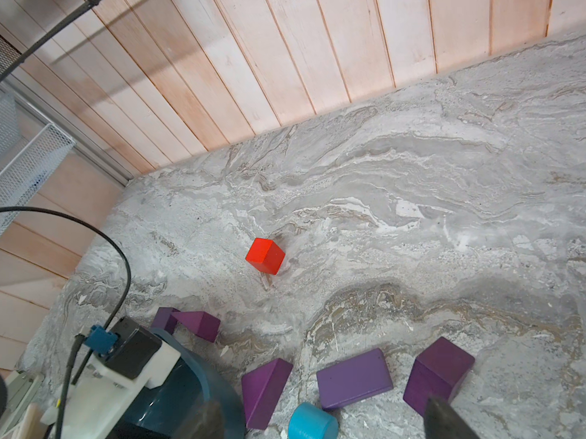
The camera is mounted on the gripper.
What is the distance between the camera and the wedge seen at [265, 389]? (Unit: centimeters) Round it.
25 centimeters or so.
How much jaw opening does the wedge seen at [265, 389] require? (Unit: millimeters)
It's about 37 millimeters across.
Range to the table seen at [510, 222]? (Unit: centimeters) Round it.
Roughly 26 centimeters from the viewpoint.
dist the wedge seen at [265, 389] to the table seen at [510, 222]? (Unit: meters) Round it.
Around 0.26 meters, point to point.
